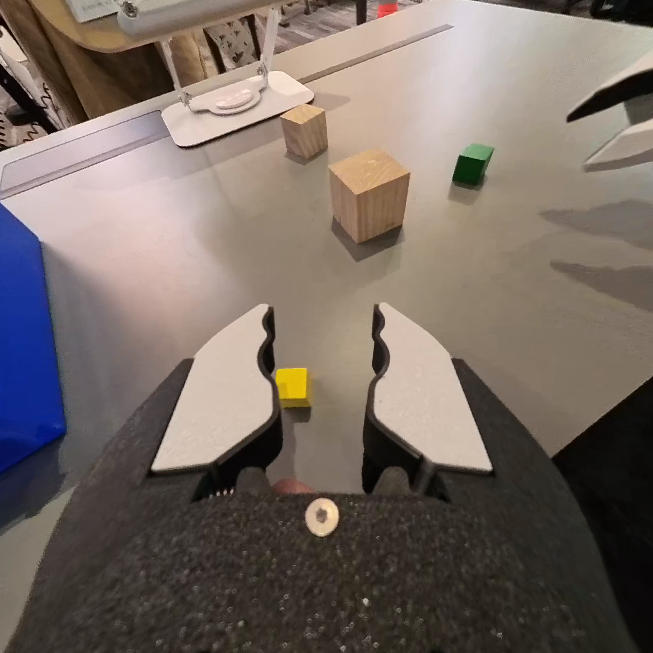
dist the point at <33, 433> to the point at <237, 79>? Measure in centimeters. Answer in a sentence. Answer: Measured in 3D, the distance from the point at <33, 433> to the point at <237, 79> is 62.5cm.
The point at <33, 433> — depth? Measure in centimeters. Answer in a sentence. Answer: The point at <33, 433> is at a depth of 16.7cm.
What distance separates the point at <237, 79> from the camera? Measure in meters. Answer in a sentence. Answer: Seen from the camera, the point at <237, 79> lies at a depth of 0.508m.
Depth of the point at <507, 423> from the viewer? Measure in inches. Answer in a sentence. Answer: The point at <507, 423> appears at a camera distance of 2.8in.
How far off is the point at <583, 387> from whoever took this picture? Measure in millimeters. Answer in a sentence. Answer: In this image, the depth of the point at <583, 387> is roughly 169mm.
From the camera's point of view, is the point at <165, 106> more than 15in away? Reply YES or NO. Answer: YES
